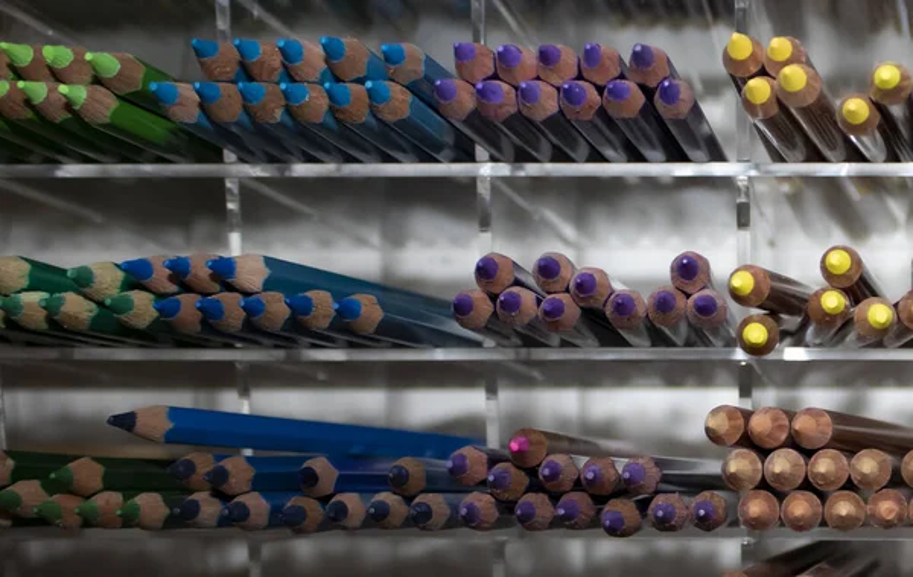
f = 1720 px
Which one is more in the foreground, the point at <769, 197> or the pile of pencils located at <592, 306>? Closer: the pile of pencils located at <592, 306>
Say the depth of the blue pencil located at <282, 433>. About 0.338 m from the camera.
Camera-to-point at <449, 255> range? It's roughly 0.384 m from the lens.
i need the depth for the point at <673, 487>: The camera is 0.330 m from the point at <673, 487>.
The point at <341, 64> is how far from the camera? I'd say 0.320 m.
